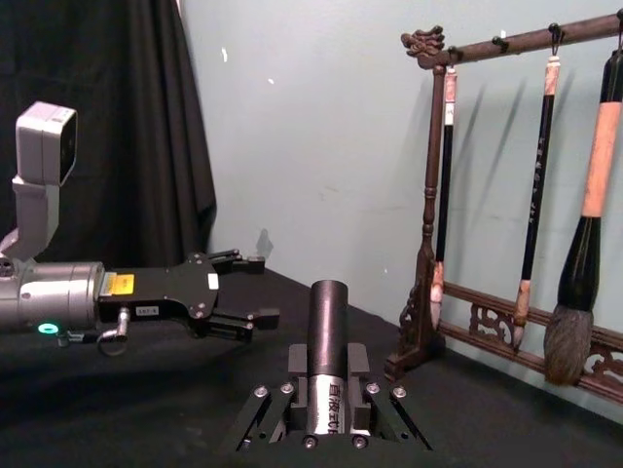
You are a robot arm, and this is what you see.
- Calculate the distance from the surface at (184, 208) to the surface at (560, 151).
- 773 millimeters.
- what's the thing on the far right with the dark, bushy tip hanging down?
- it's a large brush, like the kind used for calligraphy.
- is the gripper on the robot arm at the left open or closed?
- it's open, with a gap between its fingers.
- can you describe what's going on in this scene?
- a gripper at the bottom of the view has a dark cylinder with a white label between its jaws, and another robot arm reaches in from the left. on the right, three brushes hang from a carved wooden rack against a pale wall. the table is covered in black and there's a dark curtain at the back left.
- Give an estimate of the distance between the point @ (329, 312) and the surface at (276, 102).
- 601 millimeters.
- Compare the surface at (560, 151) with the surface at (339, 343): which one is closer to the camera?
- The surface at (339, 343).
